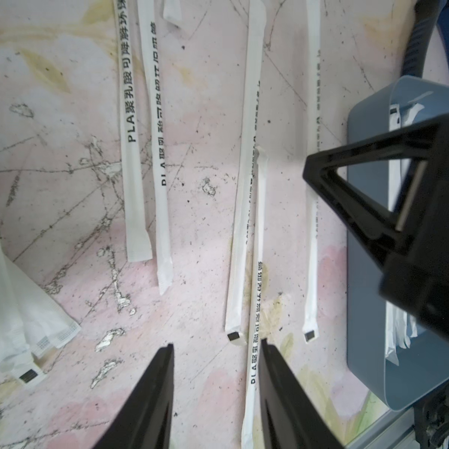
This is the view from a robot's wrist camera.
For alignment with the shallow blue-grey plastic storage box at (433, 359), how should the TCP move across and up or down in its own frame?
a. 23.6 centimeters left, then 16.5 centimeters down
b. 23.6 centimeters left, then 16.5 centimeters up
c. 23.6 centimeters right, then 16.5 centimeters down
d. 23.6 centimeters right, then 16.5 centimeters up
c.
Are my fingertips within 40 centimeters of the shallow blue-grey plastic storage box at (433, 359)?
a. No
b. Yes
b.
